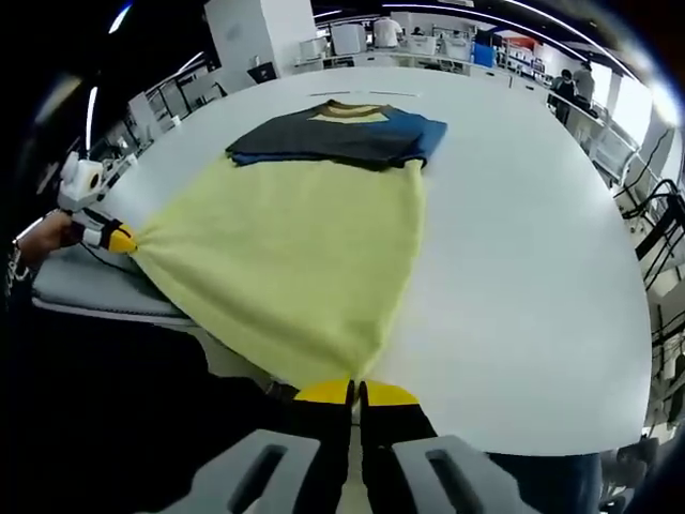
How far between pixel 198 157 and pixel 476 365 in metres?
0.565

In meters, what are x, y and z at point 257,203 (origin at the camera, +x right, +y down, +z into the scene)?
(-0.101, -0.073, 0.213)

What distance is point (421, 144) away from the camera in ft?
0.774

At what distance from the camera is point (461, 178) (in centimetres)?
20.0

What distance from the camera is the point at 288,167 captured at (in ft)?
0.797

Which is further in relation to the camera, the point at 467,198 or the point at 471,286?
the point at 467,198

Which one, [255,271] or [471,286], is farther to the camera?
[255,271]

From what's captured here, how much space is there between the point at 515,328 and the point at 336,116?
1.292 ft

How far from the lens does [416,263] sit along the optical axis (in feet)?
0.502

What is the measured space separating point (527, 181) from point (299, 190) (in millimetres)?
265

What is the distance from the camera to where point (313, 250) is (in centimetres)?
17.0

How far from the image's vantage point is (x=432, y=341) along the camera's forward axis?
126 mm

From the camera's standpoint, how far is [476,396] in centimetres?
10.3

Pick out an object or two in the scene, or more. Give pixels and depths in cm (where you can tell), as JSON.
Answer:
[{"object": "chair", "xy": [86, 284]}, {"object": "white round table", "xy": [535, 246], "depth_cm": 14.8}]

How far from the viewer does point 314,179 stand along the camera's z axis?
8.73 inches

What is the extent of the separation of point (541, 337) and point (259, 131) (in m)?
0.482

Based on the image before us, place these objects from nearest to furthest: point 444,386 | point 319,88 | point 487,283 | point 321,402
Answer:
point 321,402, point 444,386, point 487,283, point 319,88

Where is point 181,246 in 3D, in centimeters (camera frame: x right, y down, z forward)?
(-19.1, -3.0, 19.6)
